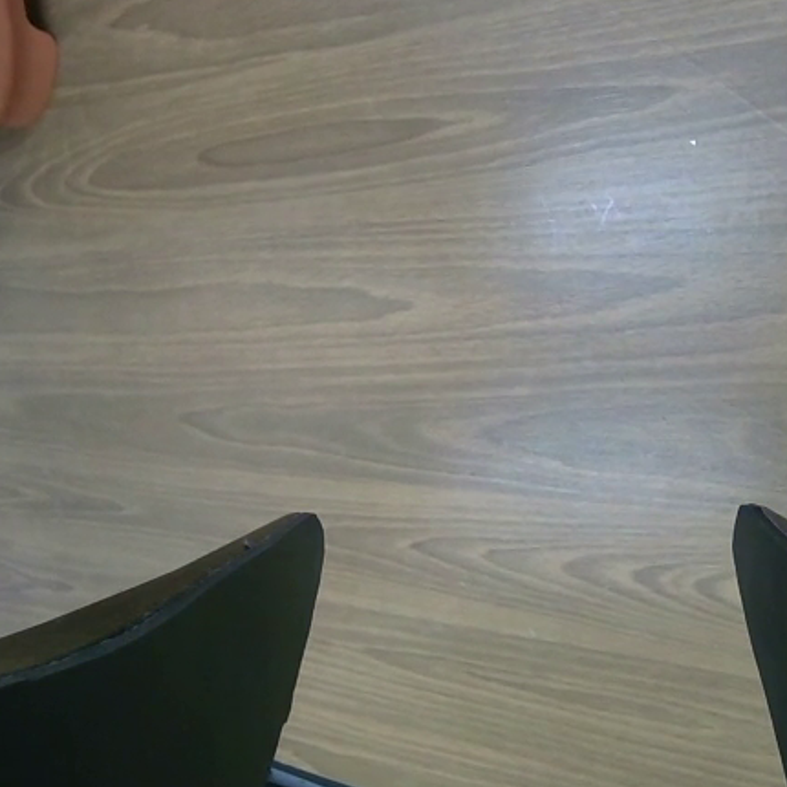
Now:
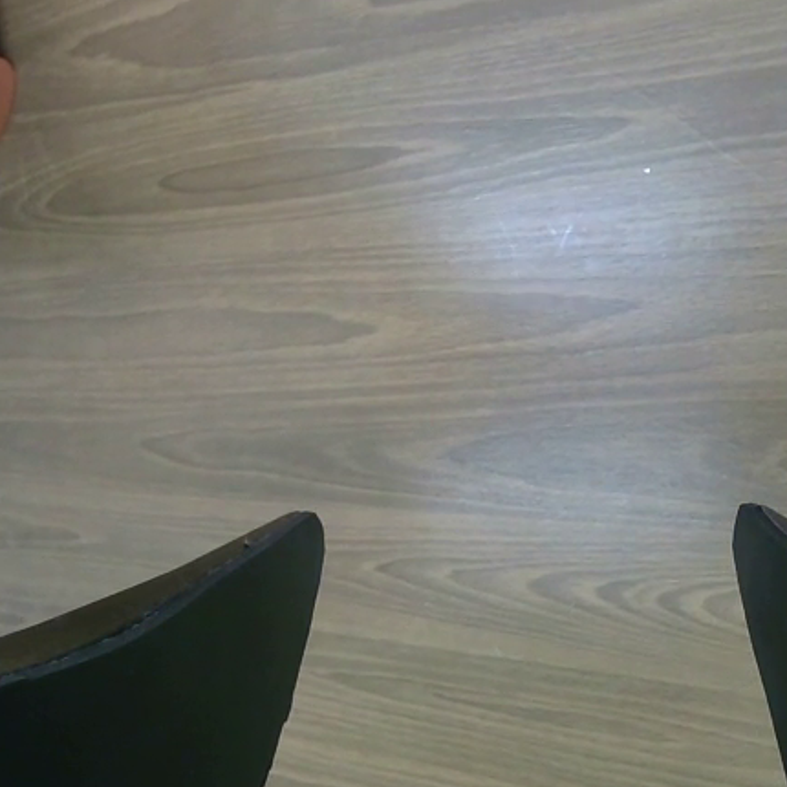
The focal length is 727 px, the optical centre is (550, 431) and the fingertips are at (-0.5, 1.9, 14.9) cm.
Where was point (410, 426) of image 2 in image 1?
[446, 404]
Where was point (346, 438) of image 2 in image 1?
[382, 415]
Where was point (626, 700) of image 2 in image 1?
[661, 685]
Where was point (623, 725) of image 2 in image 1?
[657, 710]
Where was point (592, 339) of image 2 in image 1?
[632, 317]
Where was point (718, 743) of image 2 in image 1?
[753, 732]
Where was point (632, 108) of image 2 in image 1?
[678, 77]
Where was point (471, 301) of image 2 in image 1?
[509, 277]
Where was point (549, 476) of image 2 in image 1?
[587, 457]
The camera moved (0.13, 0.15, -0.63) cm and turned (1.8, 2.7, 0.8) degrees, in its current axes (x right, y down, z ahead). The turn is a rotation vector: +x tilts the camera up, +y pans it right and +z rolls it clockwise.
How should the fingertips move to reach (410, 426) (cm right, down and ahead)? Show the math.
In image 1: (446, 404)
Lens distortion: small
Without the rotation = (446, 404) rotated by (-1.8, -2.7, -0.8) degrees = (411, 428)
Shift in y = 428 - 426 = 2 px, too small to triangulate
Depth ≈ 36.2 cm
Right of the camera = (x - centre x) × depth / focal length = (410 - 550) × 36.2 / 727 = -7.0 cm
Down from the camera = (y - centre y) × depth / focal length = (426 - 431) × 36.2 / 727 = -0.2 cm
From the fingertips = (right, down, depth) - fingertips = (-7.0, -0.2, 36.2) - (-0.5, 1.9, 14.9) = (-6.5, -2.1, 21.3) cm
Would the fingertips close on that exact spot? no
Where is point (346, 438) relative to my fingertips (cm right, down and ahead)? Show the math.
In image 1: (382, 415)
Lens distortion: small
Without the rotation = (382, 415) rotated by (-1.8, -2.7, -0.8) degrees = (345, 440)
Shift in y = 440 - 438 = 2 px, too small to triangulate
Depth ≈ 37.9 cm
Right of the camera = (x - centre x) × depth / focal length = (346 - 550) × 37.9 / 727 = -10.6 cm
Down from the camera = (y - centre y) × depth / focal length = (438 - 431) × 37.9 / 727 = 0.4 cm
From the fingertips = (right, down, depth) - fingertips = (-10.6, 0.4, 37.9) - (-0.5, 1.9, 14.9) = (-10.1, -1.5, 23.0) cm
Would the fingertips close on that exact spot? no
